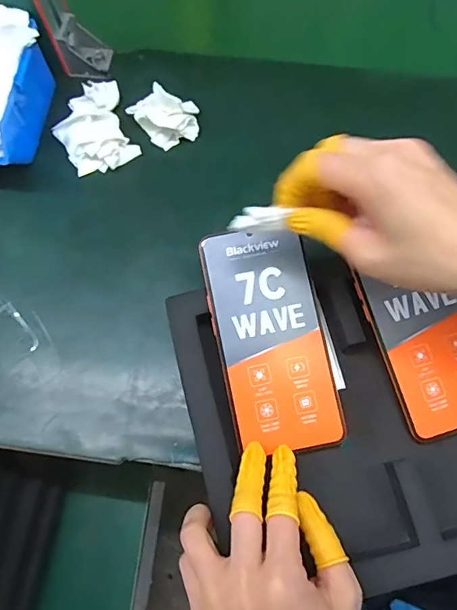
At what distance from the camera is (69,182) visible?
1.386ft

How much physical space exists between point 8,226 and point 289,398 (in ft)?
0.93

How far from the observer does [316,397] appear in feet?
1.07

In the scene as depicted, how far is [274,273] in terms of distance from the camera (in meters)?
0.34

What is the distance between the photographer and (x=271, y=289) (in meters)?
0.34

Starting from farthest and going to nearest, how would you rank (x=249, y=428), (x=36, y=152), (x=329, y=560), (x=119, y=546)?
1. (x=119, y=546)
2. (x=36, y=152)
3. (x=249, y=428)
4. (x=329, y=560)

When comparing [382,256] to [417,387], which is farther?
[417,387]

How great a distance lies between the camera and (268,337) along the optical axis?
33.3 centimetres

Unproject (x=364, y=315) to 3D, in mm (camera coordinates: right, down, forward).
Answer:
(99, 8, 339)

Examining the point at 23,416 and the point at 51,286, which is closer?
the point at 23,416

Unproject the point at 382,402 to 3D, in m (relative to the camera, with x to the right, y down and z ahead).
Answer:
(0.112, 0.071, 0.340)

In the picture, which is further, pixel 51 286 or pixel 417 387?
pixel 51 286

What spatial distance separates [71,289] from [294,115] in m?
0.26

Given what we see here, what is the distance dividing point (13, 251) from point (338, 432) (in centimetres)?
30.4

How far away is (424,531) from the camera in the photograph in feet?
0.96

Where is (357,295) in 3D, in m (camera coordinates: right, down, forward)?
(0.094, -0.007, 0.341)

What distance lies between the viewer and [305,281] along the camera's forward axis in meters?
0.34

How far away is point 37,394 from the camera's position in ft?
1.18

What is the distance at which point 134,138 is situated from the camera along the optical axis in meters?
0.43

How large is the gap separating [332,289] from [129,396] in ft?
0.56

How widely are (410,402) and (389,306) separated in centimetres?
6.8

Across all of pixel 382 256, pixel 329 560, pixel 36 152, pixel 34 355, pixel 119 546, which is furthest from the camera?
pixel 119 546

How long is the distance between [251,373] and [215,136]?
0.757 ft
